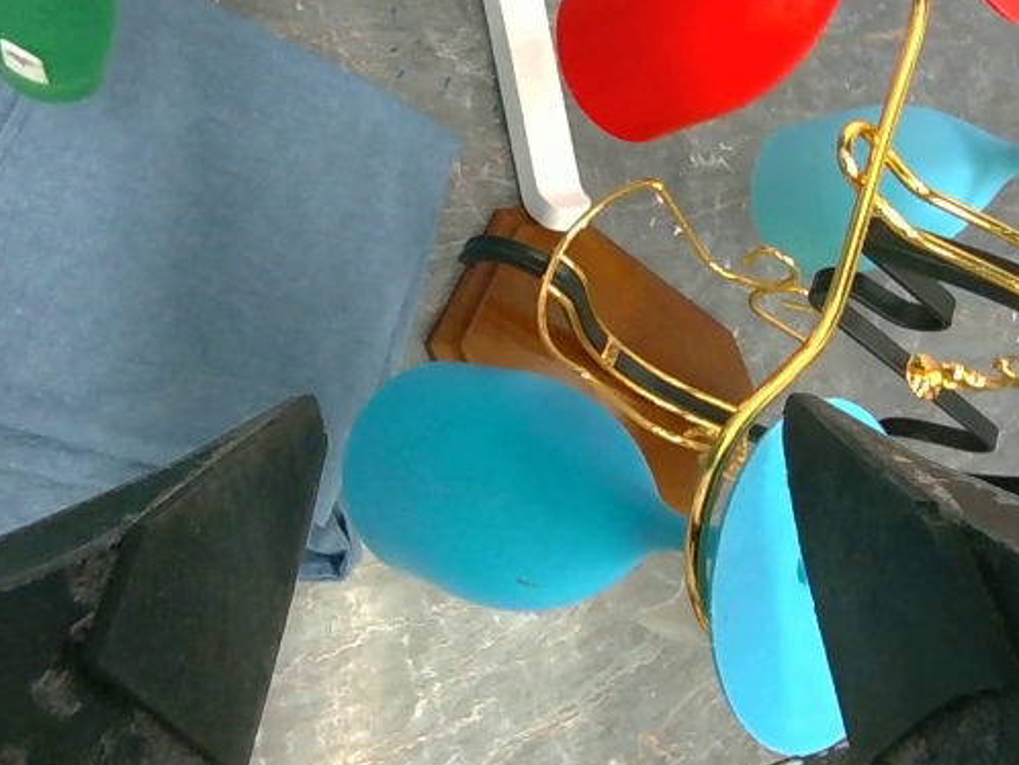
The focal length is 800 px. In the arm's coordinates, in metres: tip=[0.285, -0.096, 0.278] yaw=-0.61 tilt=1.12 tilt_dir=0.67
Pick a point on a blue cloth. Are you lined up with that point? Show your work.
Blue cloth: pixel (136, 264)
Where the gripper would land if lowered vertically: (268, 423)
Gap right in the picture ≈ -0.059 m
Gap up in the picture ≈ 0.066 m
Picture right, in the arm's axes = (cos(yaw), sin(yaw)) = (cos(-0.61), sin(-0.61)) = (0.820, -0.573)
Picture up, in the arm's axes = (-sin(yaw), cos(yaw)) = (0.573, 0.820)
Move = gap right × picture right + gap up × picture up = -0.059 × (0.820, -0.573) + 0.066 × (0.573, 0.820) = (-0.011, 0.088) m
Goal = tip + move = (0.285, -0.096) + (-0.011, 0.088) = (0.274, -0.008) m
Distance to move = √((-0.011)² + 0.088²) = 0.089 m
Lined up (within 0.02 m)? 0.089 ≥ 0.02, so no
